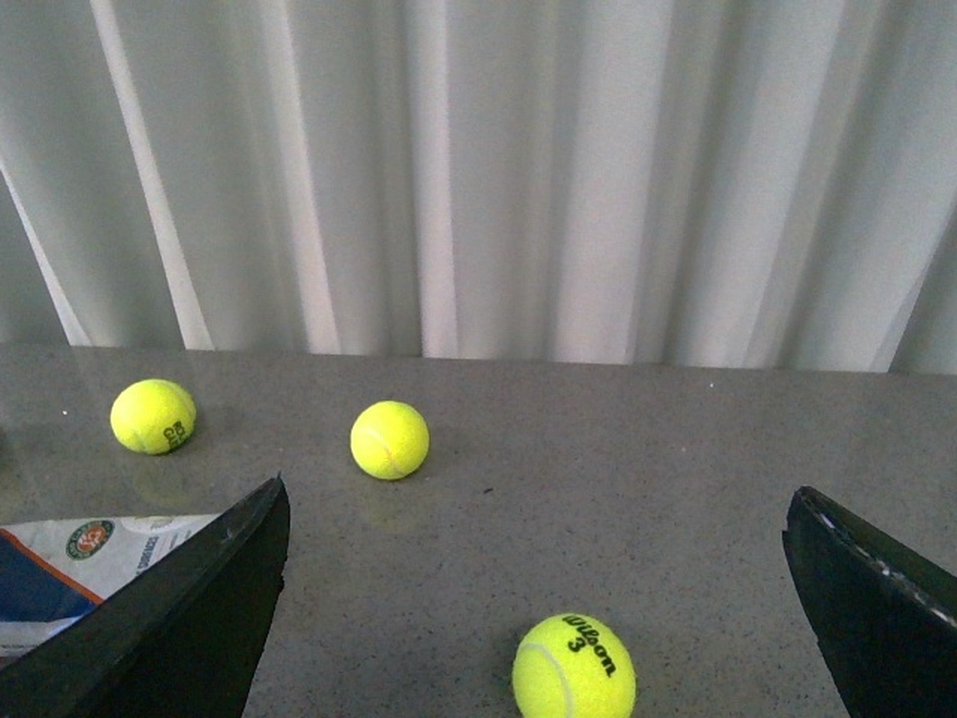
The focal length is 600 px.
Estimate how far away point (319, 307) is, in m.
0.716
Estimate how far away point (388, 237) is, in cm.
68.8
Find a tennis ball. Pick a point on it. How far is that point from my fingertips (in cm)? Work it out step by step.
Where the fingertips would meet: at (525, 499), depth ≈ 10.0 cm
Tennis ball: at (573, 672), depth ≈ 31.2 cm
Forward = object depth - fingertip depth = 31.2 - 10.0 = 21.2 cm
Right of the fingertips ≈ 4.2 cm
Down from the fingertips ≈ 13.9 cm
Distance = sqrt(forward^2 + right^2 + down^2) = sqrt(21.2^2 + 4.2^2 + 13.9^2) = 25.7 cm
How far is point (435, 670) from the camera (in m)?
0.374
